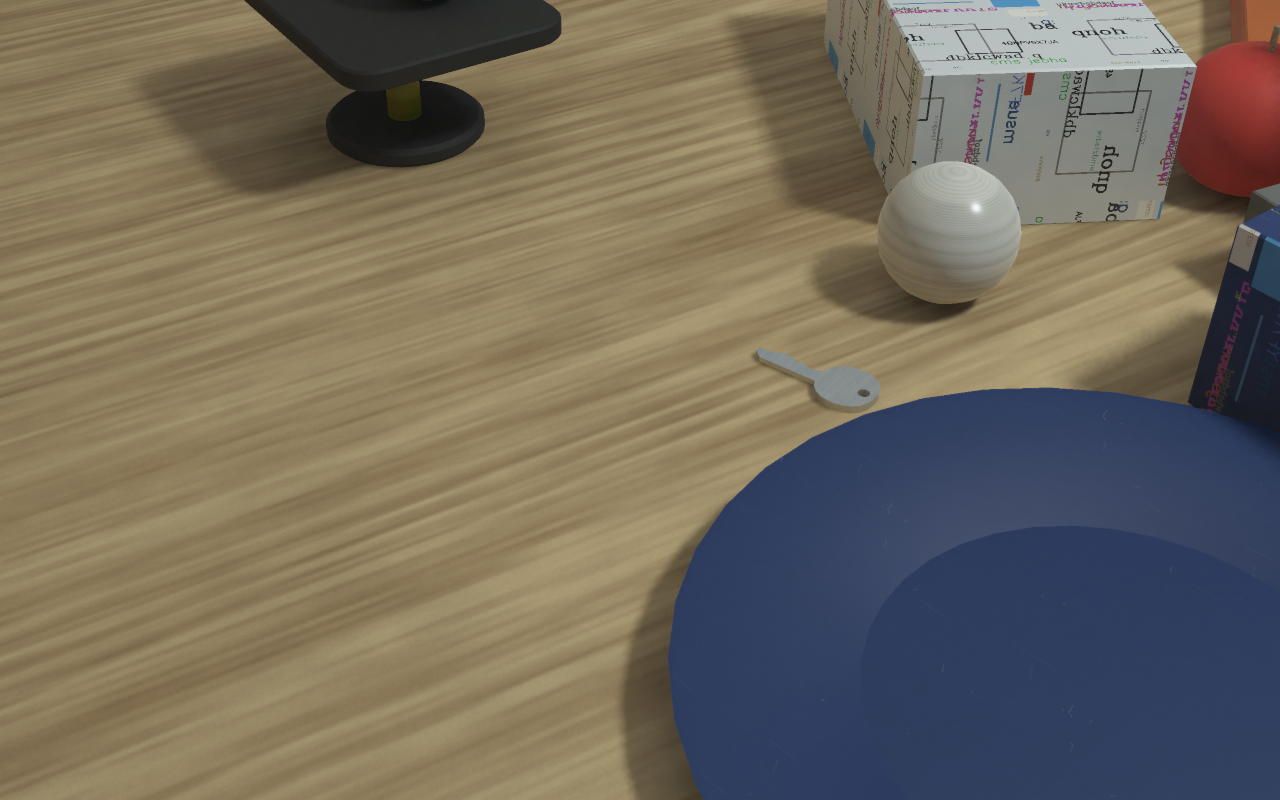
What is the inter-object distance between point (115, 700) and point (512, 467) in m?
0.135

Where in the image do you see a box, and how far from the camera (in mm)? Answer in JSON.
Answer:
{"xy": [1020, 97], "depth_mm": 560}

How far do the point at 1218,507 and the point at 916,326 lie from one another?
126mm

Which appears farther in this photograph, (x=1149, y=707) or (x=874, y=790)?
(x=1149, y=707)

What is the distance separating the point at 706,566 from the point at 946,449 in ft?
0.301

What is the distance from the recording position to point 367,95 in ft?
2.151

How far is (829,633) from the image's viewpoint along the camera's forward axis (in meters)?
0.416

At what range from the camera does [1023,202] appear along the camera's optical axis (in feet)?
1.926

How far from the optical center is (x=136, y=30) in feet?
2.368

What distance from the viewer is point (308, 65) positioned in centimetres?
69.5

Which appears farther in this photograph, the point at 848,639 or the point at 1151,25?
the point at 1151,25

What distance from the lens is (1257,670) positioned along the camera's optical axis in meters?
0.411

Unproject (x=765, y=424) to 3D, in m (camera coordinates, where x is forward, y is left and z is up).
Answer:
(0.497, -0.040, -0.008)

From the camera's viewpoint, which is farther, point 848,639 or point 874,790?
point 848,639

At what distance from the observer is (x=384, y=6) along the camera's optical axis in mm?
601

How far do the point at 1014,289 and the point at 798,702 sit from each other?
22.3 cm

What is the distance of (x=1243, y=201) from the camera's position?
610mm

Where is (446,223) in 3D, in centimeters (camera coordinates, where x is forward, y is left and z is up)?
(59.1, 7.3, 6.6)
